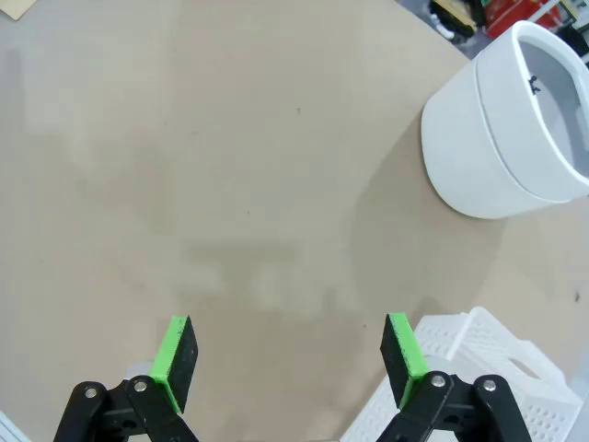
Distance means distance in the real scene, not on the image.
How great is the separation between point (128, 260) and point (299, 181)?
0.479ft

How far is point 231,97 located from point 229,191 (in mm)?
83

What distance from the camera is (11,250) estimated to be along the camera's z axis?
0.692 feet

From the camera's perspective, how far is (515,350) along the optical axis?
0.208 m

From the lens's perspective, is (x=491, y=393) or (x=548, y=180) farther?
(x=548, y=180)

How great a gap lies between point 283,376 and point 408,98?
0.884 feet

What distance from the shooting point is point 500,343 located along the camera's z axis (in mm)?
210

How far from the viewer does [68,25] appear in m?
0.244

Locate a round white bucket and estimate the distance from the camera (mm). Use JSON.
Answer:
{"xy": [501, 137], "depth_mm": 188}

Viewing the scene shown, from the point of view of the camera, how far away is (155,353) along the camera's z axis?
0.225 m

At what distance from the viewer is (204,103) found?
0.844 ft

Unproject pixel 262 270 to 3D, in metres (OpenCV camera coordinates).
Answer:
(-0.023, 0.031, 0.248)

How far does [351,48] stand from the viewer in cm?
29.0

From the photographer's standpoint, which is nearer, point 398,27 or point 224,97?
point 224,97

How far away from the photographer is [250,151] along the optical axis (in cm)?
25.8

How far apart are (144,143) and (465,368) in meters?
0.339

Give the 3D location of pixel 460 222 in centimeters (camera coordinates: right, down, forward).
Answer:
(15.4, -0.5, 28.4)

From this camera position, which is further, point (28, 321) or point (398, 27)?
point (398, 27)
